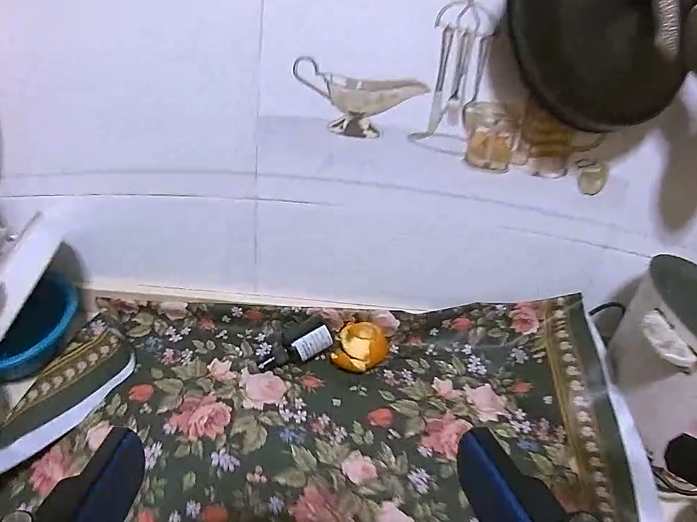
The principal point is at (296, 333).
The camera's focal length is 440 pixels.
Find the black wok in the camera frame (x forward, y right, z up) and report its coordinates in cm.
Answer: (25.1, 25.0, 24.8)
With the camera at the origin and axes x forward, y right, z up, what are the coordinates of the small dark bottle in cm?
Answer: (49.3, 0.0, -3.1)
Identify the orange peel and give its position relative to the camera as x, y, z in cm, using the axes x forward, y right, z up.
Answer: (50.4, 6.7, -3.2)
